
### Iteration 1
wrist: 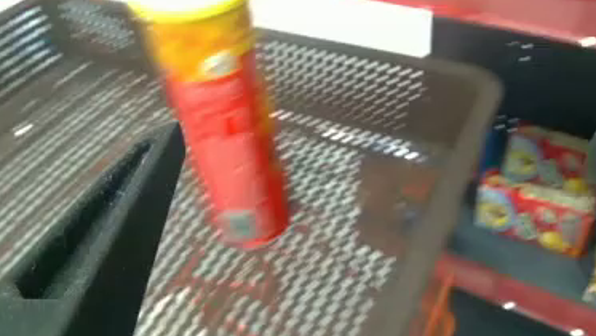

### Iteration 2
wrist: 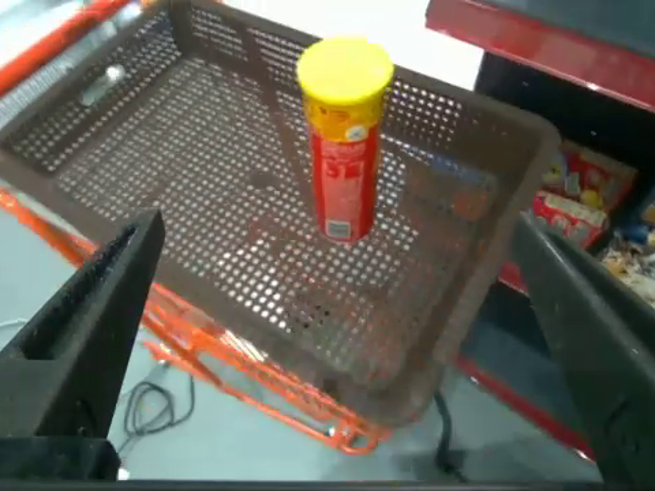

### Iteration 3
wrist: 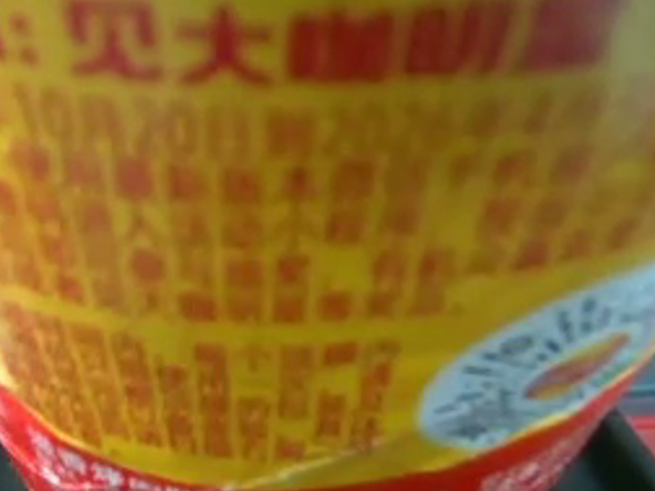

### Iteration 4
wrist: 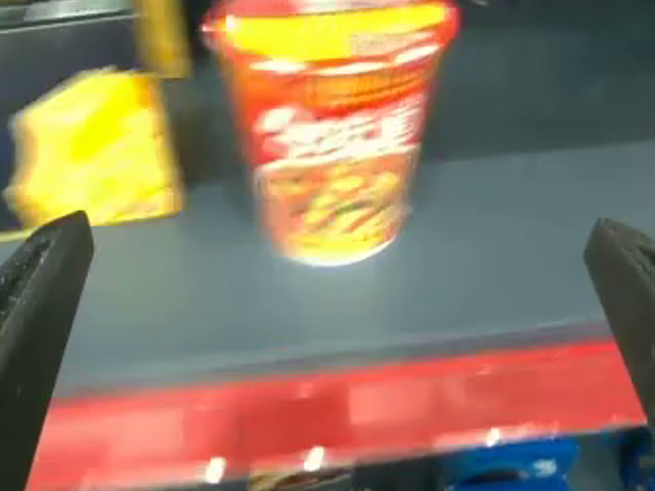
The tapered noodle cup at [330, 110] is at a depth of 9.3 inches.
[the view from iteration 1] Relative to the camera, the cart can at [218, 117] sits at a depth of 13.5 inches.
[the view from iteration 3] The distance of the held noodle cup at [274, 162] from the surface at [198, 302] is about 0.4 inches.
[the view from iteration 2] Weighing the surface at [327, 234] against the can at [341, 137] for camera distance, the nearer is the can at [341, 137].
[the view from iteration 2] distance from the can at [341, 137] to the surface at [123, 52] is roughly 15.3 inches
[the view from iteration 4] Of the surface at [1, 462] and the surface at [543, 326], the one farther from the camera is the surface at [543, 326].
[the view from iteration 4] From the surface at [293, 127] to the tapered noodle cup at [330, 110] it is 0.7 inches.
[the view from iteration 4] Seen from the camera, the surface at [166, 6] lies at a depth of 16.1 inches.
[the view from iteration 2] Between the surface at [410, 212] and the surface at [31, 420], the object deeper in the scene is the surface at [410, 212].
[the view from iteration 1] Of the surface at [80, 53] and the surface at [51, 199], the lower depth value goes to the surface at [51, 199].
